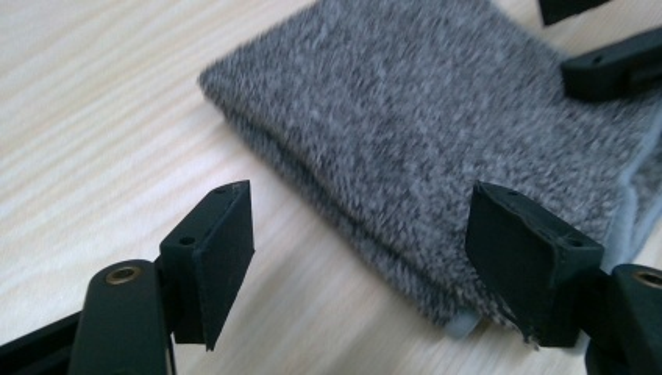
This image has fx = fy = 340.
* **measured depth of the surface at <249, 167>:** 13.7 centimeters
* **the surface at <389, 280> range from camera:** 11.6 centimeters
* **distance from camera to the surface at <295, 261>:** 12.1 centimeters
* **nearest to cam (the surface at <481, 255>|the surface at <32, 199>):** The surface at <481, 255>
